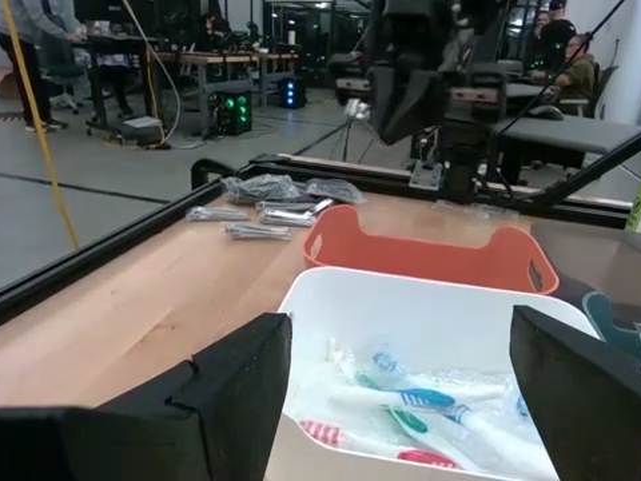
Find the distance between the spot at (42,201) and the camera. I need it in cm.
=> approx. 259.1 cm
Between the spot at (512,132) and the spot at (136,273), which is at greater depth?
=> the spot at (512,132)
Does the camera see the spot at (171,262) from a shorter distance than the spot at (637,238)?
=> yes
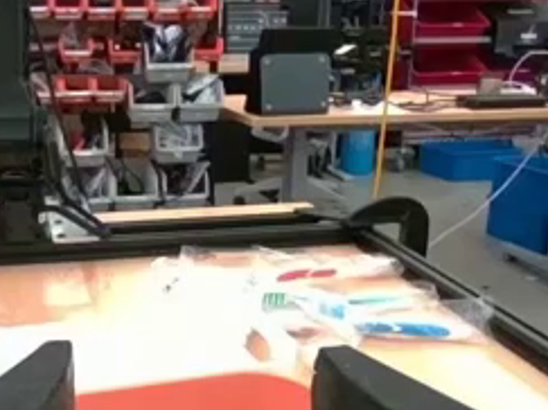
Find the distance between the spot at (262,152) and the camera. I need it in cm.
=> approx. 299.6 cm
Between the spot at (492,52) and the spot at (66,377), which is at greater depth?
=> the spot at (492,52)
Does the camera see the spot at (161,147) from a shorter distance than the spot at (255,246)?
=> no
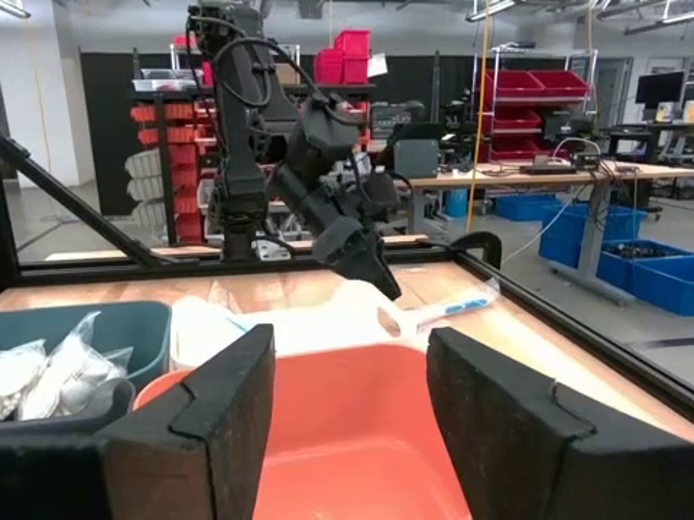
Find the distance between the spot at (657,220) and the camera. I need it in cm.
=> approx. 424.3 cm
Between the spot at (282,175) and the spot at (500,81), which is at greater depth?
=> the spot at (500,81)
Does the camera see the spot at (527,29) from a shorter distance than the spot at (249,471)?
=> no
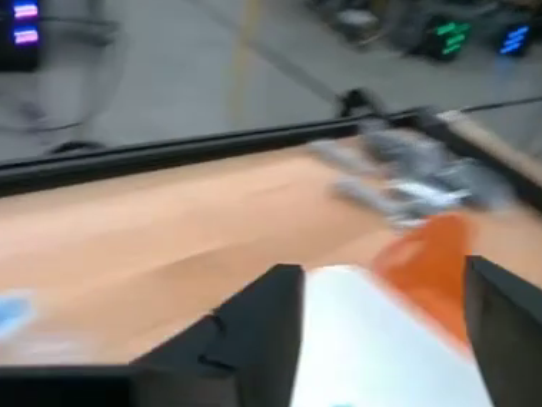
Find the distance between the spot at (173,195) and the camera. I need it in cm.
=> approx. 42.6 cm
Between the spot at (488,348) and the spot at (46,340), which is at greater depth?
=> the spot at (46,340)
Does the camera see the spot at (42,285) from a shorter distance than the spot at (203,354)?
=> no
